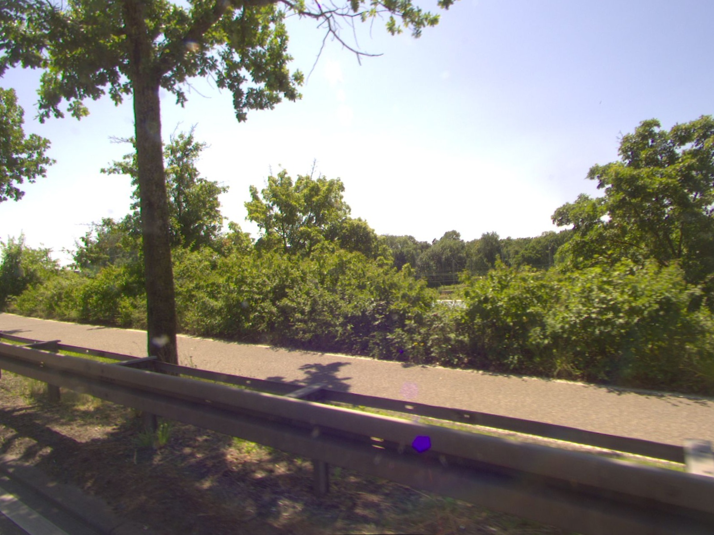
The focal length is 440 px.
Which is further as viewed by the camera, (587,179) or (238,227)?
(238,227)

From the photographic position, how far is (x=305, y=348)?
24.7ft

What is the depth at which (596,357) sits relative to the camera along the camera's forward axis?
17.1 feet

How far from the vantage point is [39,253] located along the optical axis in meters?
26.0

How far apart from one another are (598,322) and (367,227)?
721 cm

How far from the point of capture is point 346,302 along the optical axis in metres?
7.67

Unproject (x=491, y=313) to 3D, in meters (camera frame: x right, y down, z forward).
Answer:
(1.85, 0.62, 5.95)

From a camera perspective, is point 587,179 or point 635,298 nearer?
point 635,298

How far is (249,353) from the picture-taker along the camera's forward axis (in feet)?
24.2

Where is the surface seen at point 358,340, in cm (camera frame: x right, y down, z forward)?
(3, 114, 710)

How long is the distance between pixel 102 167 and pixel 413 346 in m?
12.5

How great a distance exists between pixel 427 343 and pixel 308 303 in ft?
7.91

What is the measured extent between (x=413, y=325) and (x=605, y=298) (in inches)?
102

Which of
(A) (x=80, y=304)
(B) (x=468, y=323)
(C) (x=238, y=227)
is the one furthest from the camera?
(A) (x=80, y=304)

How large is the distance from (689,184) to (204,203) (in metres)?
14.3

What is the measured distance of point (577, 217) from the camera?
10463 mm

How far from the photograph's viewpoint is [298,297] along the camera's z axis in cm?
820

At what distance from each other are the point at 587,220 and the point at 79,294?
564 inches

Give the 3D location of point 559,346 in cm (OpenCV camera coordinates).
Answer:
(258, 96, 543)

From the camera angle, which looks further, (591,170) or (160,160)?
(591,170)

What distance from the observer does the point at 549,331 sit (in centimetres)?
535

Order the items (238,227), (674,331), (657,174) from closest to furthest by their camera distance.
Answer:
(674,331) → (657,174) → (238,227)

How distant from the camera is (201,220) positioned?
1495cm
